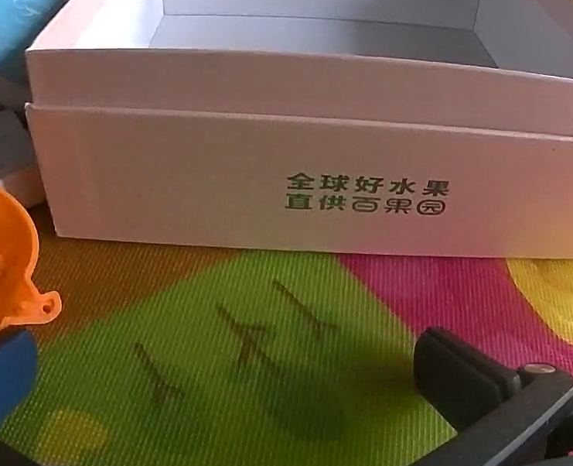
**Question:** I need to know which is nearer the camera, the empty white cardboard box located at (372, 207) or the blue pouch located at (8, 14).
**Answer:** empty white cardboard box

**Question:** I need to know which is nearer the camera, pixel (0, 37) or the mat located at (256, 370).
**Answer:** mat located at (256, 370)

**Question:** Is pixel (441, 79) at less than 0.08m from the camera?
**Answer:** Nope

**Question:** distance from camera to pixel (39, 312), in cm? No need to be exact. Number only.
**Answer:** 15

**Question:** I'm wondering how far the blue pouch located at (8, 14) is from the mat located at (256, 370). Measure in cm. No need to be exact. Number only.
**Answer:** 17

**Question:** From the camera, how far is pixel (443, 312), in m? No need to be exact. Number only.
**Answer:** 0.17

